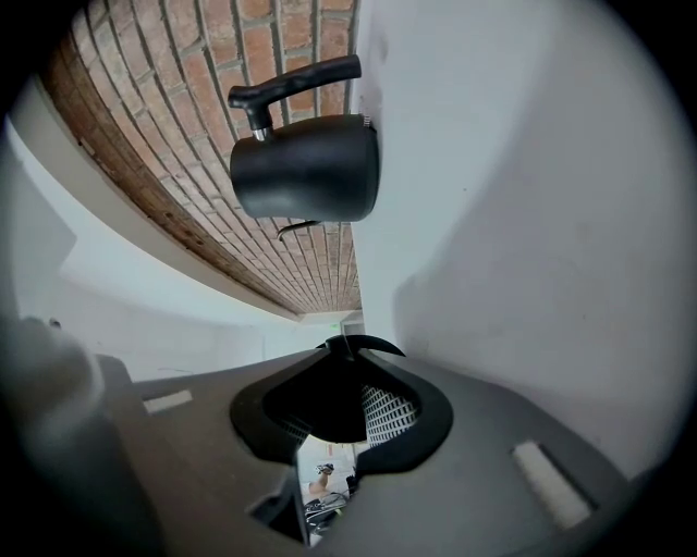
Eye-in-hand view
Locate a teapot and estimate the distance from the camera (cm).
Answer:
(307,166), 13.2 cm
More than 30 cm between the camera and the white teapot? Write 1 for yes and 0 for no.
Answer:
I can't tell, because I don't see any white teapot.
